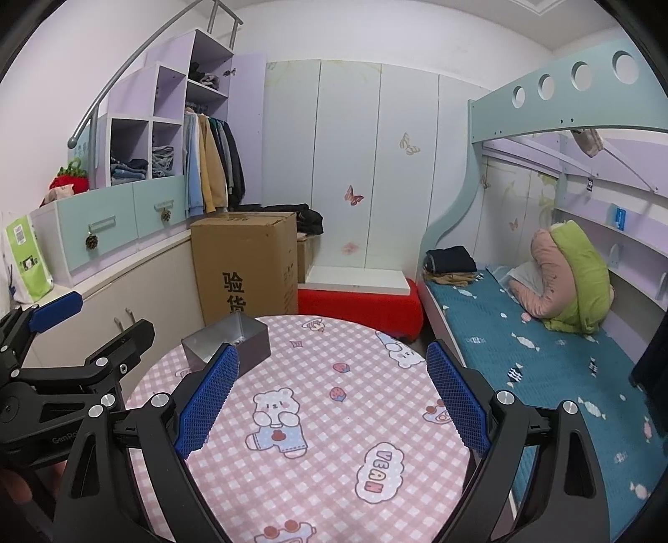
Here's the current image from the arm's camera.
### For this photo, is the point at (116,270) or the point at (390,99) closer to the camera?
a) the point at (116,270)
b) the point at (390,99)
a) the point at (116,270)

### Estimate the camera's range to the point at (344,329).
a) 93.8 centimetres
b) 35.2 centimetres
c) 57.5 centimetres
c) 57.5 centimetres

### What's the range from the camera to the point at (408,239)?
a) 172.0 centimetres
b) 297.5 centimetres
a) 172.0 centimetres

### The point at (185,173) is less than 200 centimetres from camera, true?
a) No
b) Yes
b) Yes

